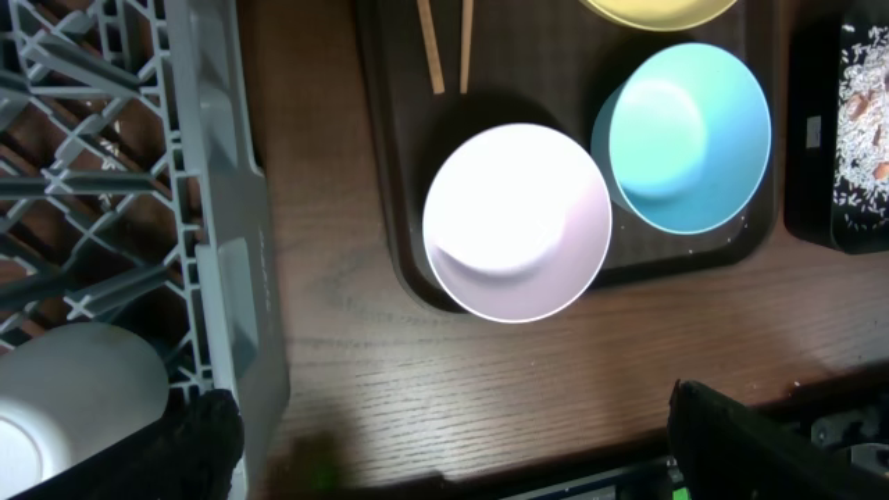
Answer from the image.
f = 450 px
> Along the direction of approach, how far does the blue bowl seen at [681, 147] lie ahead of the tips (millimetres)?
About 264 millimetres
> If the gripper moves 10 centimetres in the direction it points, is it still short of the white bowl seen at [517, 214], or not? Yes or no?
Yes
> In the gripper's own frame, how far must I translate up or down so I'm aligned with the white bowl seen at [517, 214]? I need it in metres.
Down: 0.043 metres
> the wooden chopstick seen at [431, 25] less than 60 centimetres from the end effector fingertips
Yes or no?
Yes
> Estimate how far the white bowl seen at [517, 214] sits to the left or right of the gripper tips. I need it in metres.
Right: 0.049 metres
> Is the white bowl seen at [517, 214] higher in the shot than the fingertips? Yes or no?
Yes
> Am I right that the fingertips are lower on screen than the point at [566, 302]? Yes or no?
Yes
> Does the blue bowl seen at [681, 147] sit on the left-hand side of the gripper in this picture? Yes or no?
No
